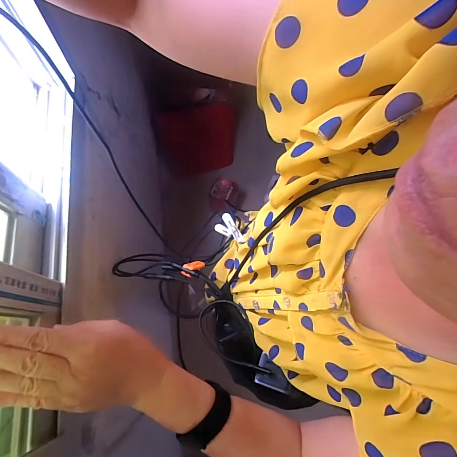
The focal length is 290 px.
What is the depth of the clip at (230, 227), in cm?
53.8
